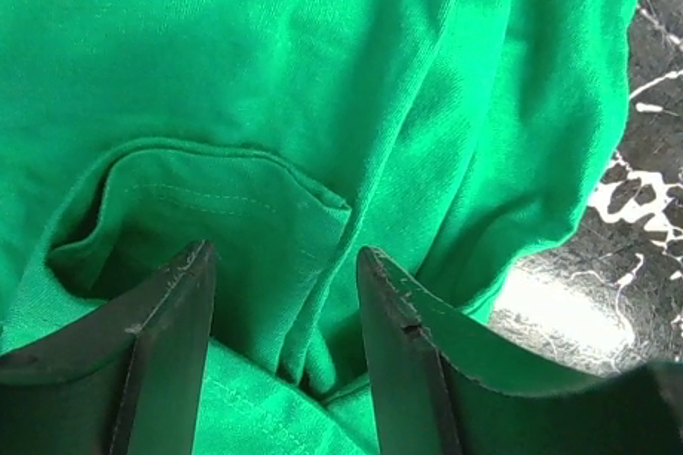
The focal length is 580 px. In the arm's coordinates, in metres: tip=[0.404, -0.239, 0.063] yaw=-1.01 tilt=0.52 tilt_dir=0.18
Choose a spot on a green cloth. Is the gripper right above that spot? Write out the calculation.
Green cloth: at (296, 46)
Where the gripper would land: (272, 229)
Error right in the picture ≈ 0.005 m
Error up in the picture ≈ 0.053 m
Picture right, in the arm's axes = (cos(yaw), sin(yaw)) = (cos(-1.01), sin(-1.01)) = (0.532, -0.847)
Picture up, in the arm's axes = (-sin(yaw), cos(yaw)) = (0.847, 0.532)
Move = error right × picture right + error up × picture up = 0.005 × (0.532, -0.847) + 0.053 × (0.847, 0.532) = (0.048, 0.024) m
Target = tip + move = (0.404, -0.239) + (0.048, 0.024) = (0.452, -0.215) m
Length of the move = √(0.048² + 0.024²) = 0.054 m
Lined up (within 0.02 m)? 0.054 ≥ 0.02, so no
